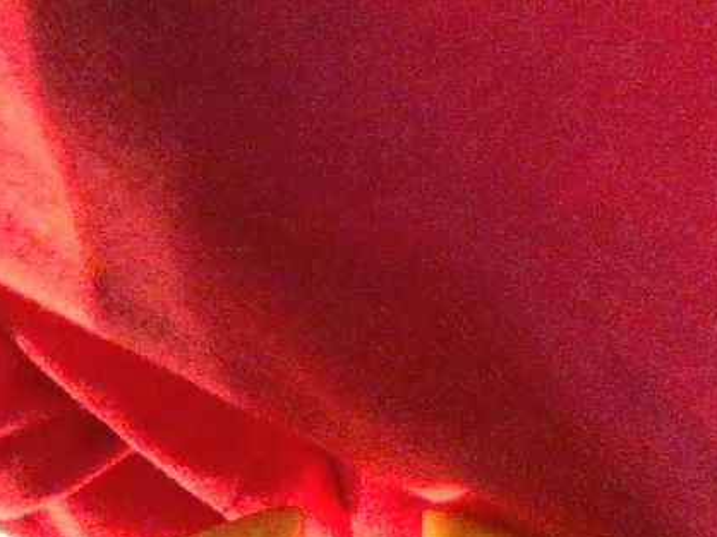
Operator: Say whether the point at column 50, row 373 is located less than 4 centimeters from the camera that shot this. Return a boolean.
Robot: False
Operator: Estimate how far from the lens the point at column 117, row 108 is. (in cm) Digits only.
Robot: 7.0
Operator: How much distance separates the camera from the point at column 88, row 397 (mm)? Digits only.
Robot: 84
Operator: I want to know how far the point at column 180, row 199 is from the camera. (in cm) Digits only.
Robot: 7.3
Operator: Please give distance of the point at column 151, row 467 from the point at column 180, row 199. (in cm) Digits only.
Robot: 4.6
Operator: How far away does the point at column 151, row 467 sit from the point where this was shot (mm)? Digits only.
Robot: 98
